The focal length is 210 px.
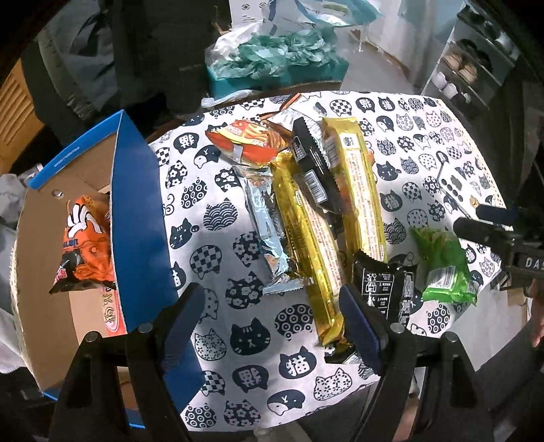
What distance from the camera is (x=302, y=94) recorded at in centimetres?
29.3

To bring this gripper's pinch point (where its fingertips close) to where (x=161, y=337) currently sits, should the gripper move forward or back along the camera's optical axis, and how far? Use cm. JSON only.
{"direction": "back", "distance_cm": 6.5}

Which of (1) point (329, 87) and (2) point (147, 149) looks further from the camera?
(1) point (329, 87)

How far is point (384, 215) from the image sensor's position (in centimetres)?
25.4

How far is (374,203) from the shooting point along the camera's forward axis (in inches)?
7.24

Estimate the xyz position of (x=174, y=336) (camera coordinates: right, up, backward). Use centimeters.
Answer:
(-4.0, -4.4, -7.1)

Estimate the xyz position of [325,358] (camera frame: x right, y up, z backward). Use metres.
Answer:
(0.050, -0.117, -0.158)

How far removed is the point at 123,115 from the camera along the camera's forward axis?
163 millimetres

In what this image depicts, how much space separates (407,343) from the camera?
0.06 meters

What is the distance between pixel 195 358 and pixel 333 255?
186 mm

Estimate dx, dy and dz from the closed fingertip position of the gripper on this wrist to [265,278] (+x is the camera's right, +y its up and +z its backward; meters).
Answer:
(-0.005, -0.016, -0.082)

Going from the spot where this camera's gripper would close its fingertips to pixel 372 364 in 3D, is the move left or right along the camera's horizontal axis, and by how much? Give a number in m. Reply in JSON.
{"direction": "right", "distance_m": 0.041}

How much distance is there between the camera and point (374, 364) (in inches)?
2.45

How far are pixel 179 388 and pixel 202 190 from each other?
216mm

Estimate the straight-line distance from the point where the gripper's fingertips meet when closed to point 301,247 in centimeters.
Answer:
8.2

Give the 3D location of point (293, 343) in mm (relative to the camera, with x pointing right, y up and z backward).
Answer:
(24, -118, -190)

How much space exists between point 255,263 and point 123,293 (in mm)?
135

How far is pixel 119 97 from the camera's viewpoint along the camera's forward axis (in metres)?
0.35

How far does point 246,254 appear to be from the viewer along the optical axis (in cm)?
21.8

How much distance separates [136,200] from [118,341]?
0.16m

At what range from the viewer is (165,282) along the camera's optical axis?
19.5 centimetres

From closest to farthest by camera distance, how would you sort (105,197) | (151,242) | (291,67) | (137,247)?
1. (137,247)
2. (151,242)
3. (105,197)
4. (291,67)

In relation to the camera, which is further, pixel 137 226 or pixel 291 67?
pixel 291 67

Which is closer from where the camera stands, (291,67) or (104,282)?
(104,282)

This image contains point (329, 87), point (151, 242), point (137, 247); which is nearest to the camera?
point (137, 247)

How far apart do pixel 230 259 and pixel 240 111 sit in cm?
22.3

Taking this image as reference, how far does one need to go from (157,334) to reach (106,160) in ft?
0.88
